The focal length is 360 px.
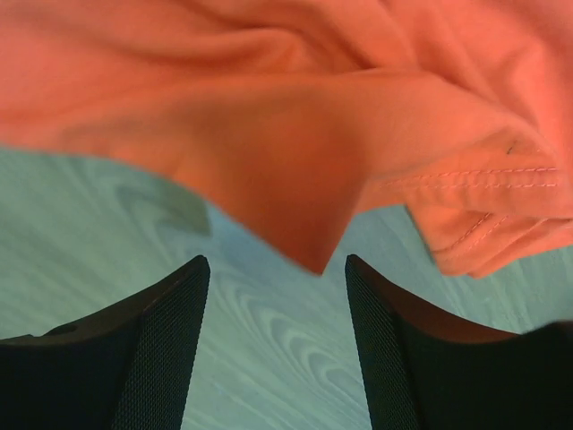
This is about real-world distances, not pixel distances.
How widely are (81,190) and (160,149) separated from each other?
45mm

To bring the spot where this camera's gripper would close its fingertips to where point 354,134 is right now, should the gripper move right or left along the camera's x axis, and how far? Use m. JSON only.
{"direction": "right", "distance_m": 0.024}

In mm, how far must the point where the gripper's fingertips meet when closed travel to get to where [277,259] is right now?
28

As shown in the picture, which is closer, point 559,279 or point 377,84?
point 377,84

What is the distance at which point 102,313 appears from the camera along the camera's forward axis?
0.089m

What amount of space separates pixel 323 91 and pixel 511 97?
0.310 ft

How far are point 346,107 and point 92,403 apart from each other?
0.089 m

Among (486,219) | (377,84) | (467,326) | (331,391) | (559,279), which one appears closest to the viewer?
(467,326)

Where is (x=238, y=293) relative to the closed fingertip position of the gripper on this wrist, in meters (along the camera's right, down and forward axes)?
(-0.021, 0.020, 0.036)

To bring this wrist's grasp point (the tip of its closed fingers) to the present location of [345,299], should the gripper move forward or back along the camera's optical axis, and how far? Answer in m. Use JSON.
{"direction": "forward", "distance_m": 0.050}

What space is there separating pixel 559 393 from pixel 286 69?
0.108 metres

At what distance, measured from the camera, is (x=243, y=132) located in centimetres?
11.1

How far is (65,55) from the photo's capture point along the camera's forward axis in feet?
0.372

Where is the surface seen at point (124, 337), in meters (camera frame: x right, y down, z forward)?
(-0.035, 0.026, 0.075)

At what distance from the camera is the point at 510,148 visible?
133 mm

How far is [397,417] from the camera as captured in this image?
8.1 cm

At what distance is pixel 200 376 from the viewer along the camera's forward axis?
8.55 inches

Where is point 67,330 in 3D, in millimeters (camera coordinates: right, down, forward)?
(-47, 24, 75)

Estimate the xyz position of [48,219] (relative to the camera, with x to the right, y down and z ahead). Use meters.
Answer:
(-0.099, 0.001, 0.145)

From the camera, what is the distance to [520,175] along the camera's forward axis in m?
0.138

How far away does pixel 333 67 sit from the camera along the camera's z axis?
120 mm

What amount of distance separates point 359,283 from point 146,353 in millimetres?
70

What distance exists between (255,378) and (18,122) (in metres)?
0.188

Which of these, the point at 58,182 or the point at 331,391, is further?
the point at 331,391

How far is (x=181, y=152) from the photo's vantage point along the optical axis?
4.83 inches

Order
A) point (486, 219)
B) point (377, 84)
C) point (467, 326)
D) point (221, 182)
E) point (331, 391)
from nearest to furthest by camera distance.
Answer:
point (467, 326) → point (377, 84) → point (221, 182) → point (486, 219) → point (331, 391)

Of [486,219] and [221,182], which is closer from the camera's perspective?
[221,182]
